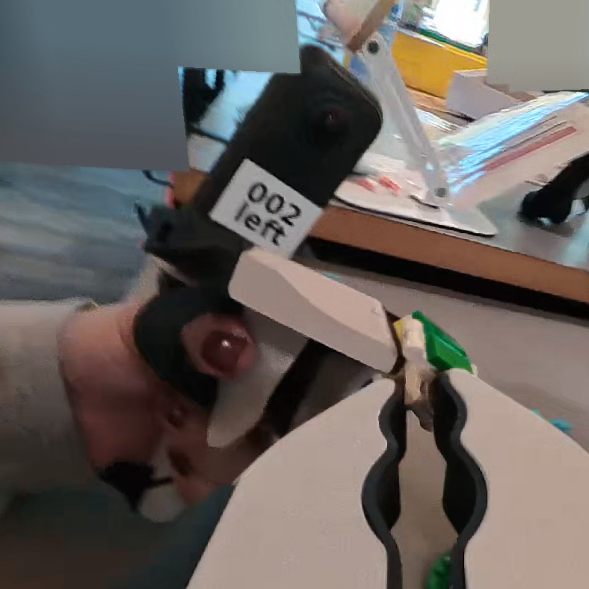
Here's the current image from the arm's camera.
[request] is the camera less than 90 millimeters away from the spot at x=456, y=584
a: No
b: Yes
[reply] b
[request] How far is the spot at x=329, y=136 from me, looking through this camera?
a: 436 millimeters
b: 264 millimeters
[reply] b
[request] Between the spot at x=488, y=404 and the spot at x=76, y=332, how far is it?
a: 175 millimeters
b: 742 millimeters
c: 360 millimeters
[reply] a
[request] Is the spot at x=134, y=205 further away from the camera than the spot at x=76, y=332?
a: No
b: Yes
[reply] b
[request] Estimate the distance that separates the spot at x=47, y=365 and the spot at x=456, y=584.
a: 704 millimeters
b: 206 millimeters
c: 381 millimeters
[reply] b
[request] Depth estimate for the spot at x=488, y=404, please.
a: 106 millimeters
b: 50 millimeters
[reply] a
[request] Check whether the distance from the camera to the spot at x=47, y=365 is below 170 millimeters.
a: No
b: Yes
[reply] a
